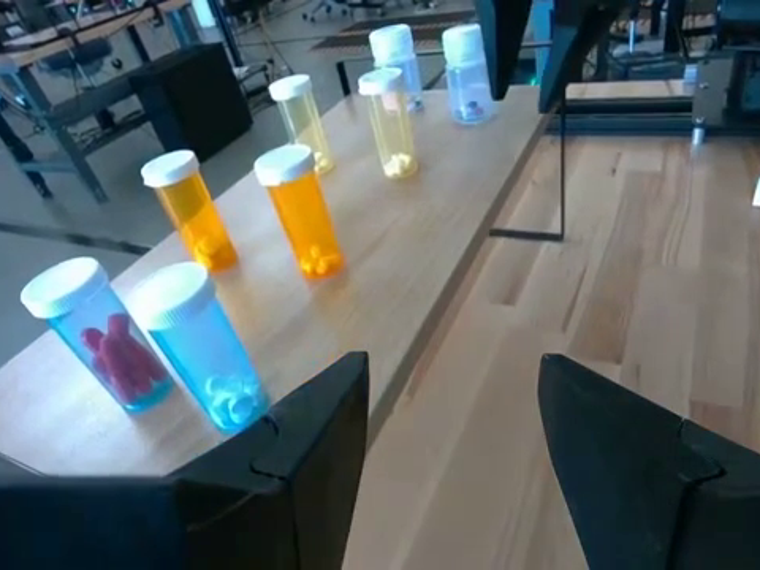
> Which direction, left or right, aligns the end effector with the white cap located at 59,290?
left
> Teleop check: in the wrist view, should I jog up or down to line up with the yellow bottle located at 171,176, and how far?
2.2 centimetres up
> how far do the fingers have to go forward to get to the white cap located at 59,290
around 7.4 centimetres
> how far sideways is the yellow bottle located at 171,176 from the tool tip
13.2 centimetres to the left
> Estimate how far from the lens the yellow bottle located at 171,176 is.
around 25.3 centimetres
